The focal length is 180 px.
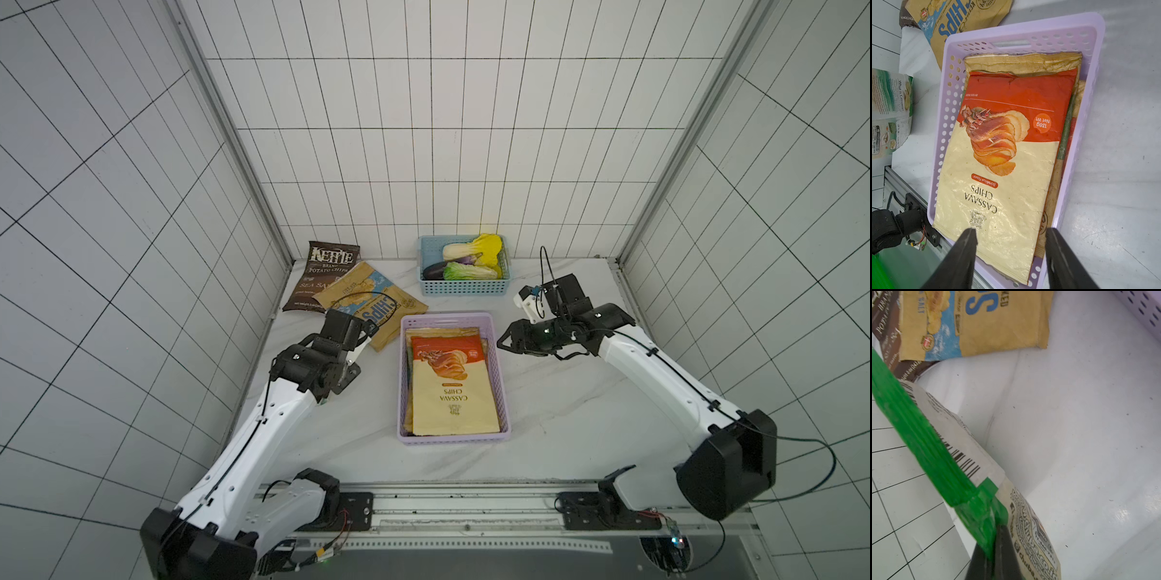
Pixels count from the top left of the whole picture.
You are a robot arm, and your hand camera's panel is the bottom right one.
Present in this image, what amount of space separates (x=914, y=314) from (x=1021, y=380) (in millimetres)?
238

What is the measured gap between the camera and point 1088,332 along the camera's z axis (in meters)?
0.23

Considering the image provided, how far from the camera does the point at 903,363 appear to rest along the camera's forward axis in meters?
0.32

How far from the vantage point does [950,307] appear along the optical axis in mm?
274

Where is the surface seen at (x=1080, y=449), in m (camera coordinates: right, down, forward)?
(0.079, 0.017, 0.249)

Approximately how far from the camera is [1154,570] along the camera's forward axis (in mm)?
240

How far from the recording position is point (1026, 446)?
276 mm

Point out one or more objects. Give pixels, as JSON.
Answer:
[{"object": "green-and-white bag", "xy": [940, 448]}]

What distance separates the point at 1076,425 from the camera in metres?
0.25

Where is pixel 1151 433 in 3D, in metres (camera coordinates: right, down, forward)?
(0.141, -0.002, 0.223)

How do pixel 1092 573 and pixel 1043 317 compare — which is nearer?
pixel 1043 317

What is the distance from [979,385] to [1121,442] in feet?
0.68

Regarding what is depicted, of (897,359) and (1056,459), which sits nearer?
(1056,459)

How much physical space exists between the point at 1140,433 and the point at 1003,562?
8.46 inches

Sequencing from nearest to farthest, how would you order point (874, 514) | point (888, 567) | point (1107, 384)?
point (1107, 384), point (888, 567), point (874, 514)

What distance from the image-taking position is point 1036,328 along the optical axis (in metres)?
0.23

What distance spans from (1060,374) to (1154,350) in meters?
0.09

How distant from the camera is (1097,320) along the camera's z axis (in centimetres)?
22.6
